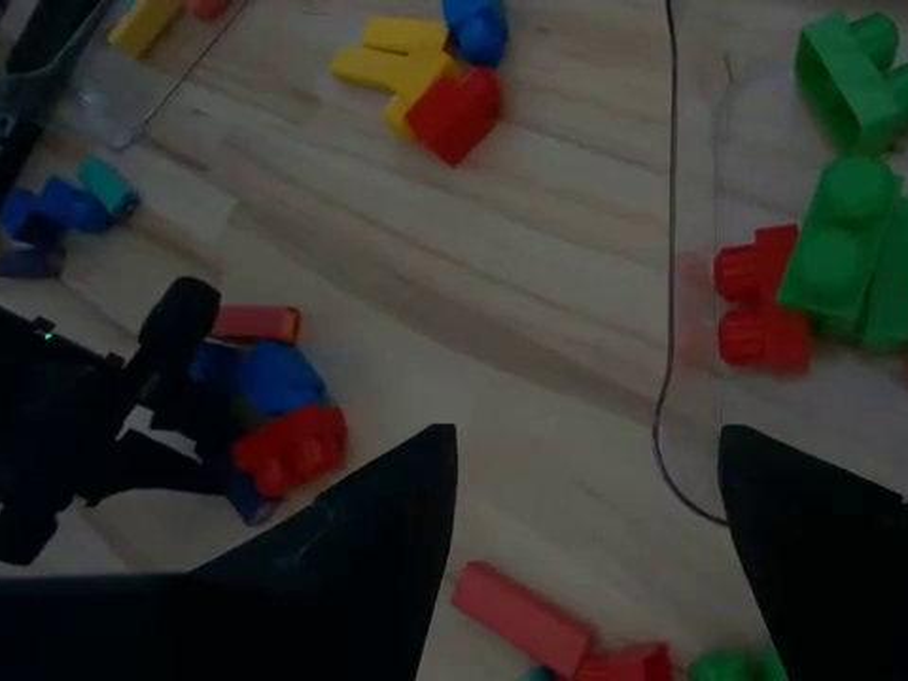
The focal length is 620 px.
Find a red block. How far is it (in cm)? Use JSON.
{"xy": [553, 636], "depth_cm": 30.2}
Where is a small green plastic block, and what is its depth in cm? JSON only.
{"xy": [852, 209], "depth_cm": 24.2}
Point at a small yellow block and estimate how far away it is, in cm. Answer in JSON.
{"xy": [137, 31], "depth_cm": 54.6}
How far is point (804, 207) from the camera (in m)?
0.313
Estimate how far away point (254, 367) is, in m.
0.389
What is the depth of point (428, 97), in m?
0.383
